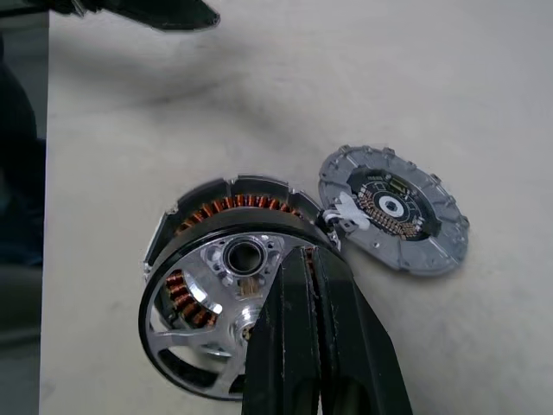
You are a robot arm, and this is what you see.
Say whether the lid at <393, 210> sits closer to the lens than the silvery spoked rotor at <203, 334> does.
(A) No (B) Yes
(A) No
Estimate, in the real 3D scene, the distance from pixel <350, 289> to pixel <301, 373>.
(A) 2.2cm (B) 1.2cm
(A) 2.2cm
Of the two, pixel <47, 243> and pixel <350, 289>, which one is farther back?
(A) pixel <350, 289> (B) pixel <47, 243>
(B) pixel <47, 243>
What's the camera depth reading for pixel <109, 289>?
(A) 16.1cm (B) 30.6cm
(A) 16.1cm
how far between the lid at <393, 210> and the silvery spoked rotor at <203, 334>
(A) 7.9cm (B) 12.0cm (C) 18.4cm (D) 5.1cm
(B) 12.0cm
Depth estimate for pixel <289, 234>, please.
(A) 2.7cm (B) 1.4cm (C) 5.4cm (D) 10.7cm
(D) 10.7cm
Could you check if pixel <119, 360> is closer to the camera than 21cm?
(A) No (B) Yes
(B) Yes
What's the length of the vector from pixel <289, 234> to pixel <47, 243>?
(A) 24.7cm (B) 14.0cm (C) 8.0cm
(B) 14.0cm
